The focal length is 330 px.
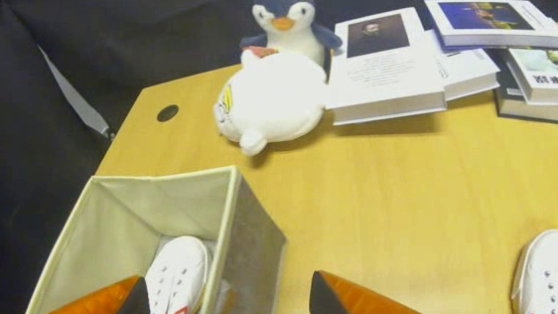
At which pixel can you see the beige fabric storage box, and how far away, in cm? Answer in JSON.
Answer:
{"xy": [246, 251], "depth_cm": 26.9}

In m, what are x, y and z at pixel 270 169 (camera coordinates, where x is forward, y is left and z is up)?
(0.499, 0.012, -0.022)

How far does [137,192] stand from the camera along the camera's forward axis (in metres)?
0.332

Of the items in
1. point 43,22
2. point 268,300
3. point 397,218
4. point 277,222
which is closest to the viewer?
point 268,300

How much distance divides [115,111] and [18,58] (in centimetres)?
40.7

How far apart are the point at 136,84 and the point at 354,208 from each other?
31.60 inches

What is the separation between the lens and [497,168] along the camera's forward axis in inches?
14.21

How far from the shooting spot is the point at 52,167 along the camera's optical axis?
2.651 ft

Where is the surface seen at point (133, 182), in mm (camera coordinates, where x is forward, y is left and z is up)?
(315, 150, -31)

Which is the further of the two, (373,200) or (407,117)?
(407,117)

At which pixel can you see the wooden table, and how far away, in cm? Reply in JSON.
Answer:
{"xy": [428, 192], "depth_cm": 38.1}

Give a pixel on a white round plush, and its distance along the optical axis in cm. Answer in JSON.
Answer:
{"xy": [272, 99], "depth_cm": 45.4}

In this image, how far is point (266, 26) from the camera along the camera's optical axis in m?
0.498

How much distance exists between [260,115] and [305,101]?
67mm

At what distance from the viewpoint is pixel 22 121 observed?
2.340 feet

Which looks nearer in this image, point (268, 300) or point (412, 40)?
point (268, 300)

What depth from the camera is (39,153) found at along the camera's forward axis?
766 mm

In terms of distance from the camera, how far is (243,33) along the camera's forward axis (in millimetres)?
755

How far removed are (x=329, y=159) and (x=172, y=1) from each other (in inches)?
23.27

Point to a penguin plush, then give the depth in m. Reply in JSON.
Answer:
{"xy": [286, 24], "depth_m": 0.479}

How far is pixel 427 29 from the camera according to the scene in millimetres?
545
